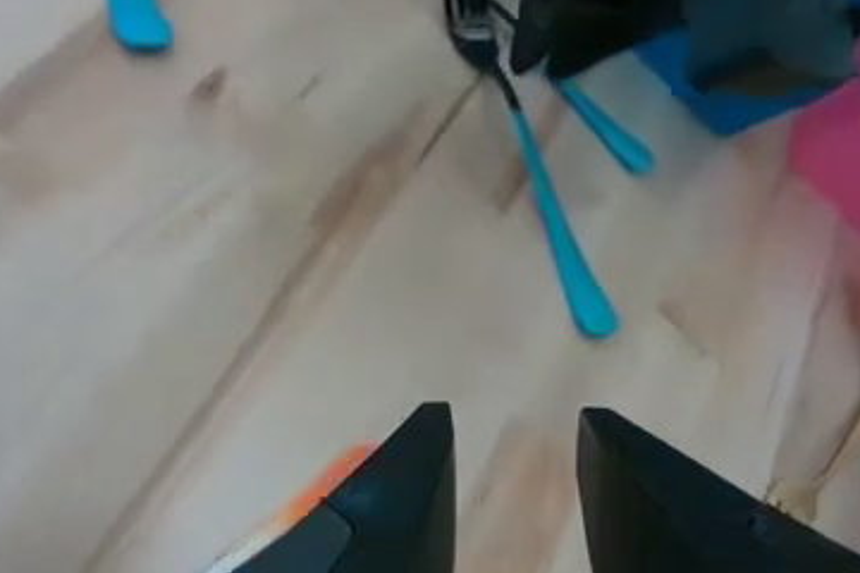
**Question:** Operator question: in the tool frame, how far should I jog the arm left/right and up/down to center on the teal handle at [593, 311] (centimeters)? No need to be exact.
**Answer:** 5cm right and 7cm down.

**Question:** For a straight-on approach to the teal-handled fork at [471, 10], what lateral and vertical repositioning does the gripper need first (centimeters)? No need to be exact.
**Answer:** 0cm left and 6cm up.

